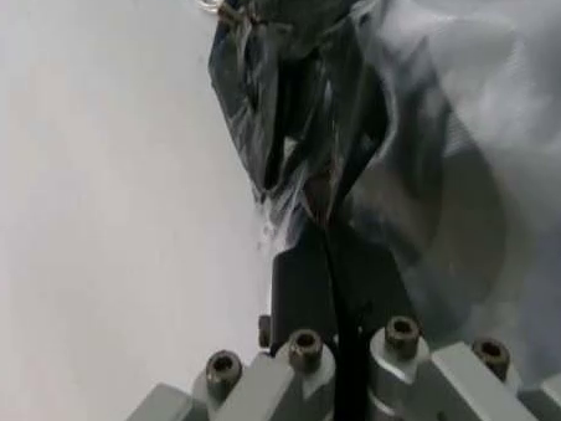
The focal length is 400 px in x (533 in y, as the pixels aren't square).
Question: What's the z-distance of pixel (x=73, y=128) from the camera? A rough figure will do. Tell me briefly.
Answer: Approximately 27cm.

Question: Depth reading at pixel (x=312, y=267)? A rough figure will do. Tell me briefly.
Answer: Its depth is about 12cm.

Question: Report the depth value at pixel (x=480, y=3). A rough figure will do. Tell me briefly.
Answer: Its depth is about 13cm.

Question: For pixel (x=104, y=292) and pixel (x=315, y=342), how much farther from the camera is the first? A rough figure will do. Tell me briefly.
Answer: It's 20cm farther away.

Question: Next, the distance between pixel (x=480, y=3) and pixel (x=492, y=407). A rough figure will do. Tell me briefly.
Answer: 10cm or so.

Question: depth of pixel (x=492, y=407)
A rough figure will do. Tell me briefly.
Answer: 7cm from the camera.

